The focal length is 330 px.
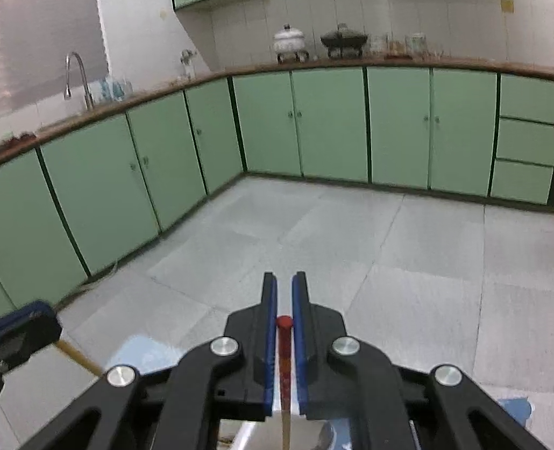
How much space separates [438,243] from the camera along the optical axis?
4.711 feet

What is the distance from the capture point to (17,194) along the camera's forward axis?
1.080m

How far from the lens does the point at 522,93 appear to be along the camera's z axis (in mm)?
1204

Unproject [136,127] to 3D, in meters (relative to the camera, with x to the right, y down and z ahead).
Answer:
(-0.720, -0.488, 1.519)

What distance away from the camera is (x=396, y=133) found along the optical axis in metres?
1.707

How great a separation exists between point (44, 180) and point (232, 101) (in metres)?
1.378

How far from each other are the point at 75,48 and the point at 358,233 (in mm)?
2026

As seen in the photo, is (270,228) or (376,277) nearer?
(376,277)

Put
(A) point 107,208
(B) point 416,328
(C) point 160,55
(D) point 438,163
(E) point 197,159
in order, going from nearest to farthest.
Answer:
(B) point 416,328 < (A) point 107,208 < (D) point 438,163 < (E) point 197,159 < (C) point 160,55

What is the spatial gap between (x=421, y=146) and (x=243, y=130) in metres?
1.211

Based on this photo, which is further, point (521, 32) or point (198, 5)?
point (198, 5)

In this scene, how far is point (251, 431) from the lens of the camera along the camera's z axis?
0.252 metres

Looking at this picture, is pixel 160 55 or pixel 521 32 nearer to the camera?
pixel 521 32

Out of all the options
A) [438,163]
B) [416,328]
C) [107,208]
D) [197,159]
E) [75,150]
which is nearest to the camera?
[416,328]

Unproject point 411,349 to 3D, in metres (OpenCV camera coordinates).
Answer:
(0.446, 0.422, 0.984)

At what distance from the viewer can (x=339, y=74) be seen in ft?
5.557

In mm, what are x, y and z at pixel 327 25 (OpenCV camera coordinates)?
(358, -1426, 2036)

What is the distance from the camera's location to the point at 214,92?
1.988 metres

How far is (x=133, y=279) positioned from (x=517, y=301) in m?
1.731

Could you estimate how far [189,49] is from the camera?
2250mm

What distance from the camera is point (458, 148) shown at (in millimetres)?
1553

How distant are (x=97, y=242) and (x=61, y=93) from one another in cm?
97.1

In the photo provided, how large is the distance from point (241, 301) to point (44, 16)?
6.503 feet
